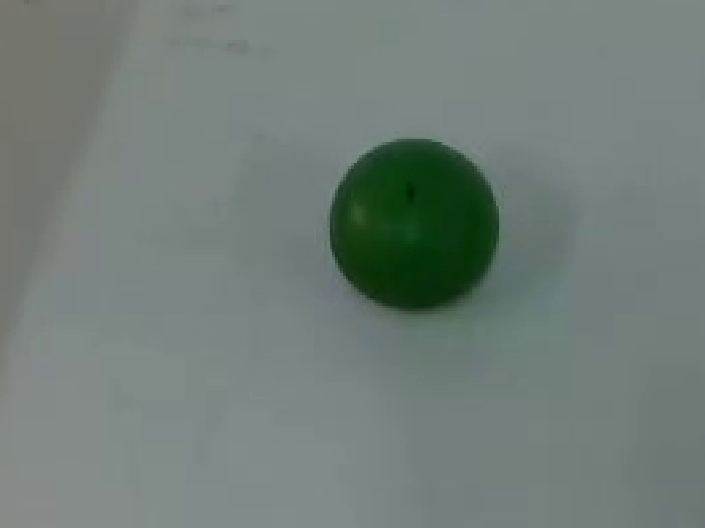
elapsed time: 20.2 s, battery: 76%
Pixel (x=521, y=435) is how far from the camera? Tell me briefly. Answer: It's 0.424 m away.
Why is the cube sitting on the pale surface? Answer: The object on the pale surface is round like a ball, not a cube.
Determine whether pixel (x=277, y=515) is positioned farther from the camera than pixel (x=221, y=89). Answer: no
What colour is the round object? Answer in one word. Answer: Green
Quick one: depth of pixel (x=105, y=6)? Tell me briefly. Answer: Maybe 0.503 m.
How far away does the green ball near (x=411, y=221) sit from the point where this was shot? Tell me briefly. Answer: 0.417 m, roughly.
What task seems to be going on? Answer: The camera seems to be looking down at a ball on a pale surface, perhaps to pick it up, though no grasp is visible.
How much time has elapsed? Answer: 20.2 seconds
